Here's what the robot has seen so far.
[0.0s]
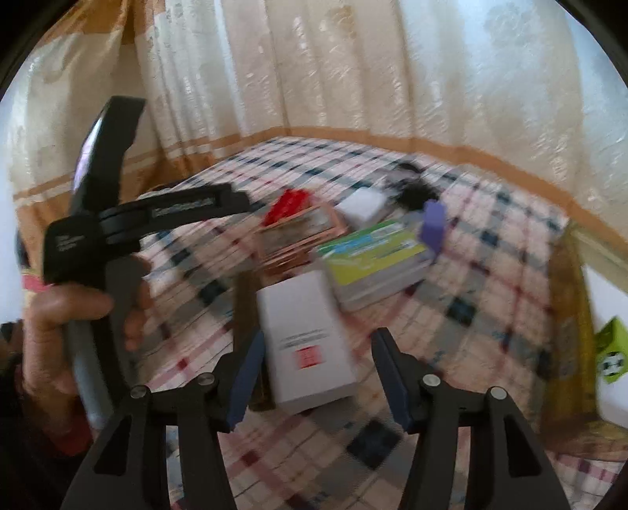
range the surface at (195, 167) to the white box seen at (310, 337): 104.8 cm
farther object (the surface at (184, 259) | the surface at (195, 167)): the surface at (195, 167)
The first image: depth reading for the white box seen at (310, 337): 12.3 cm
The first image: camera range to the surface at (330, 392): 10.4 cm
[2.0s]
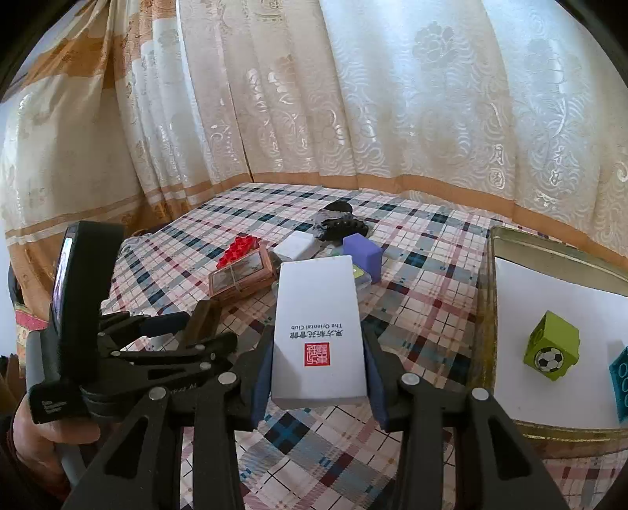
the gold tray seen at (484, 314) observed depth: 14.2 cm
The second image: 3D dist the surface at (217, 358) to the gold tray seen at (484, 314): 19.7 cm
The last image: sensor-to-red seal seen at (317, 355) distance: 9.9 cm
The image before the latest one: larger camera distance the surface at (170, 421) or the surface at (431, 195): the surface at (431, 195)
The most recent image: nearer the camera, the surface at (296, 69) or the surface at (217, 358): the surface at (217, 358)
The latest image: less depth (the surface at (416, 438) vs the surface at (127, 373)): the surface at (416, 438)
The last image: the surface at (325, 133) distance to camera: 39.1 cm
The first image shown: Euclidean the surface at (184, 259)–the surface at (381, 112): 37.8 cm
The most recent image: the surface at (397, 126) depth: 32.8 cm
